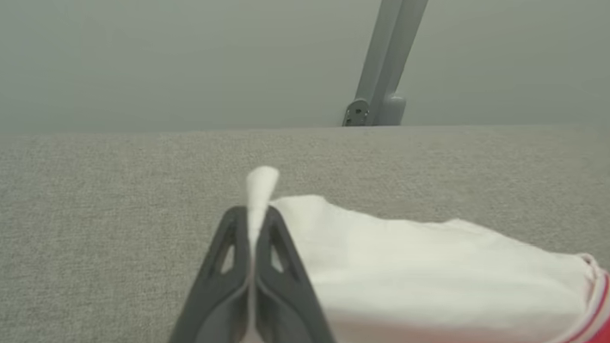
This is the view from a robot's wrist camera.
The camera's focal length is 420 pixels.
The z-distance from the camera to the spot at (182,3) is 46 cm.
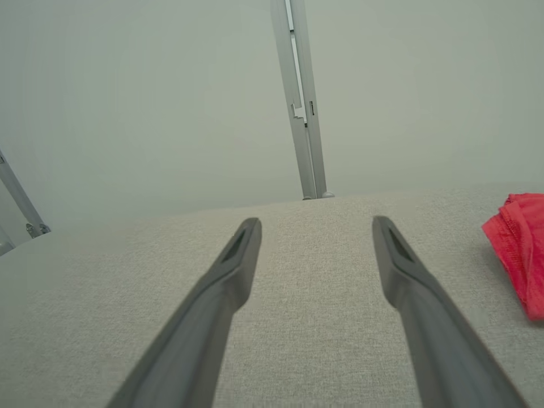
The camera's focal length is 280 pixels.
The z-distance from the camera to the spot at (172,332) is 7 cm.
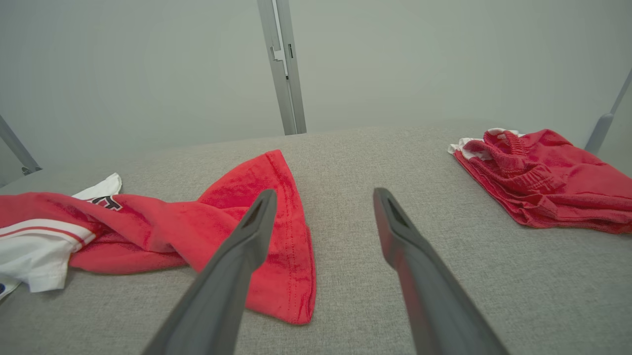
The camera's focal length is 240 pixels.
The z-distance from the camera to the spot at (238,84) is 63 cm.
